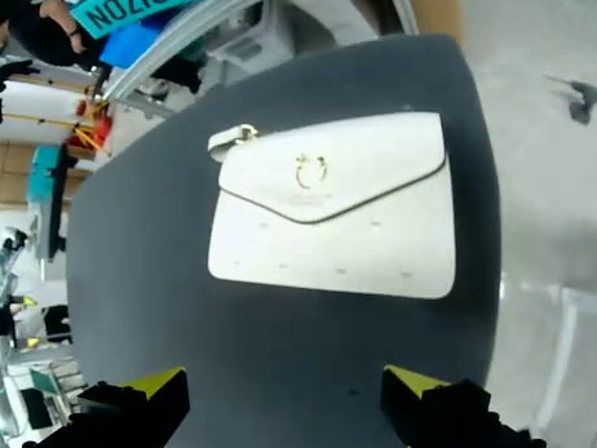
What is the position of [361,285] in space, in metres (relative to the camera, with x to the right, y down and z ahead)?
(0.041, 0.039, 0.171)

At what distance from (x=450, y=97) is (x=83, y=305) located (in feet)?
3.157

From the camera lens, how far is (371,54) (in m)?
0.253

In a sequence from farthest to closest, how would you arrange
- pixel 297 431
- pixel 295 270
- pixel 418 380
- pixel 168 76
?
1. pixel 168 76
2. pixel 297 431
3. pixel 295 270
4. pixel 418 380

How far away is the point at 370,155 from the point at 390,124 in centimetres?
2.9

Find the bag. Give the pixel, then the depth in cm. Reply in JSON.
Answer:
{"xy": [332, 205], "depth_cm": 18.5}

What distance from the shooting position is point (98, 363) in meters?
0.546

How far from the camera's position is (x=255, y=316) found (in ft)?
0.936

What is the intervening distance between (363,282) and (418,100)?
18.1cm

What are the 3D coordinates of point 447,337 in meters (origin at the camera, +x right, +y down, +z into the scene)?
(0.125, 0.088, 0.188)

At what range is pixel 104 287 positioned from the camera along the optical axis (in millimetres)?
517

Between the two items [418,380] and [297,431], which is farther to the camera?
[297,431]

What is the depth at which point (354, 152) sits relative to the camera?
0.605 feet

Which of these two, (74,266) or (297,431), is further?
(74,266)

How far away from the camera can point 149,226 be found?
417 mm

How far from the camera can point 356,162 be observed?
0.600ft

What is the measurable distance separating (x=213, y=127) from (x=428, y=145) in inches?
11.62

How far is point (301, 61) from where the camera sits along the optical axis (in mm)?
297
